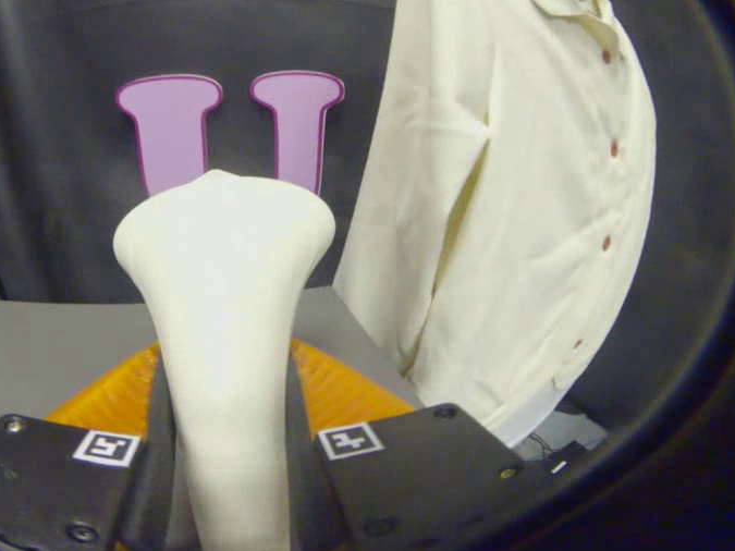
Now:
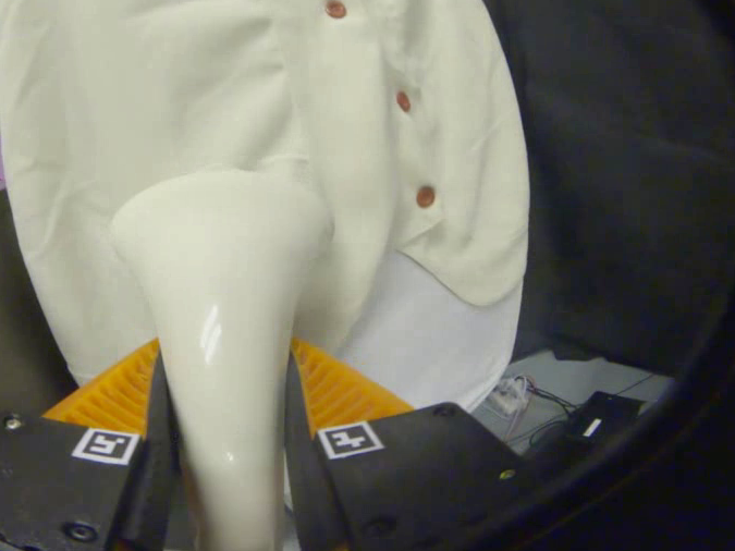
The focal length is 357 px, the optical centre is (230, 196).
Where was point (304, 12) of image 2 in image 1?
[594, 248]
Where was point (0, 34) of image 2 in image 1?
[475, 259]
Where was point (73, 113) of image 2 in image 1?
[493, 330]
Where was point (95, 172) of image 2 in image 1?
[483, 362]
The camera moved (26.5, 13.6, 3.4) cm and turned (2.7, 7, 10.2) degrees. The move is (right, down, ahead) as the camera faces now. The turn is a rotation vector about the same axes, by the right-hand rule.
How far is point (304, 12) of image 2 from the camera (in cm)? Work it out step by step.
Same point in image 1: (594, 248)
Lens distortion: too large to triangulate
Estimated depth ≈ 18.9 cm
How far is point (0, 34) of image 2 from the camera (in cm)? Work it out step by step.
Same point in image 1: (475, 259)
Lens distortion: too large to triangulate
Estimated depth ≈ 15.6 cm
